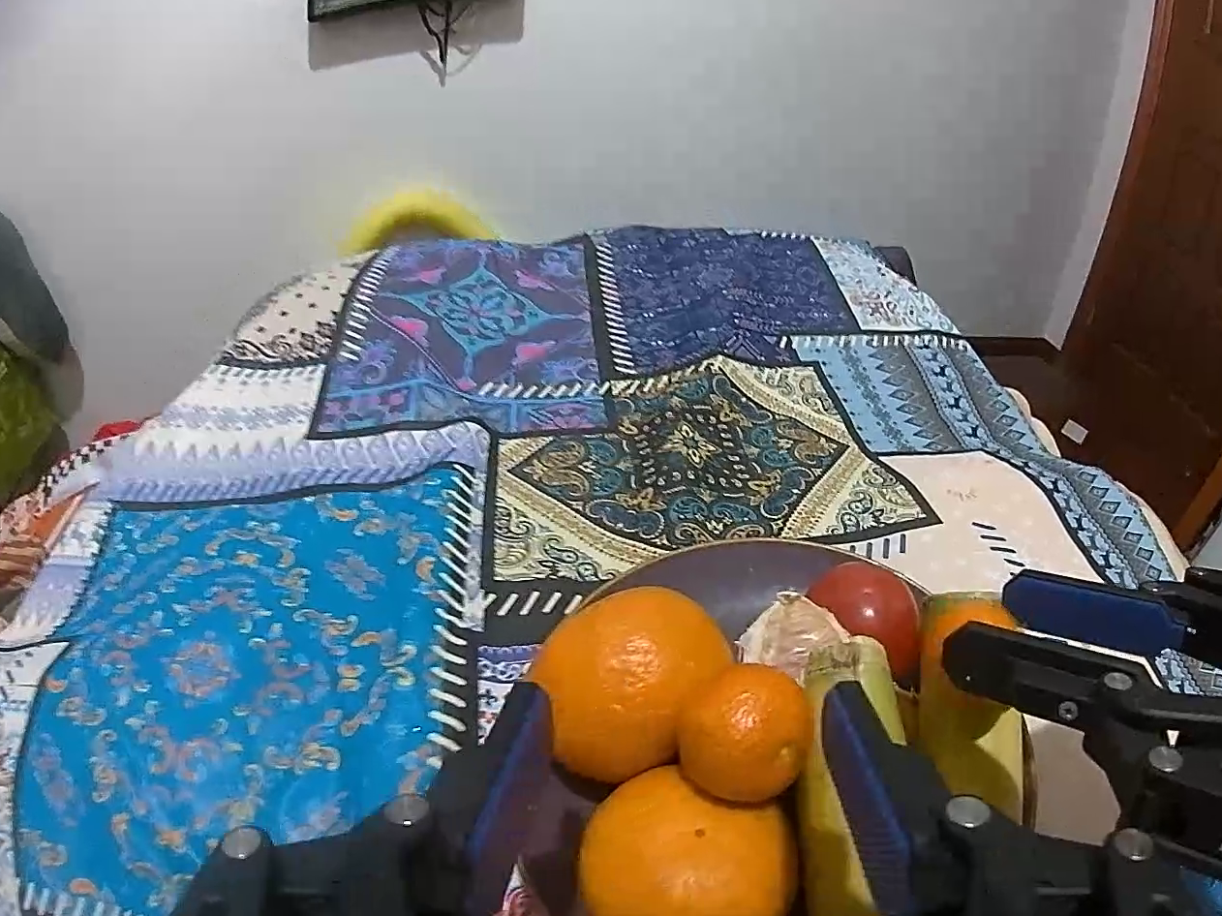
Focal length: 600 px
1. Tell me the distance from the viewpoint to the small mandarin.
Roughly 140mm.
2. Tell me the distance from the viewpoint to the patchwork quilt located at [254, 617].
Roughly 214mm.
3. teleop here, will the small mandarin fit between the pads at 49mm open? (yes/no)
Yes.
